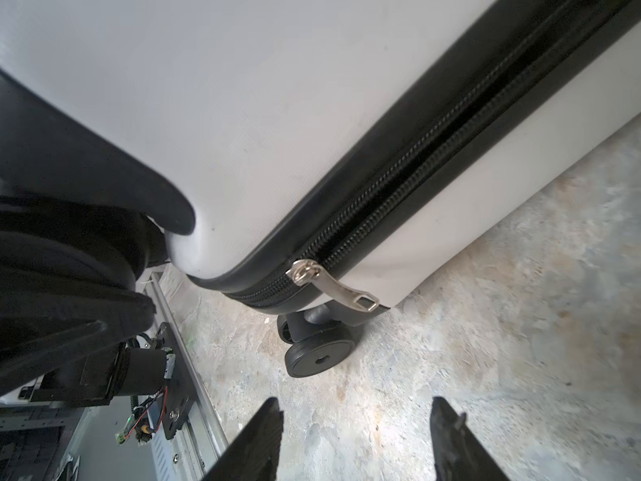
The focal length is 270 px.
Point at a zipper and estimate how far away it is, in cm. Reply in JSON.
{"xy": [490, 97], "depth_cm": 9.2}
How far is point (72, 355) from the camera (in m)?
0.109
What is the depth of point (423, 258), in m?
0.163
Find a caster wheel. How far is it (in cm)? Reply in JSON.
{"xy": [313, 354], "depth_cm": 20.3}
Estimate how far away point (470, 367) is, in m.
0.180
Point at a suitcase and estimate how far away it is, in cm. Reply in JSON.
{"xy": [324, 139], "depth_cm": 8.9}
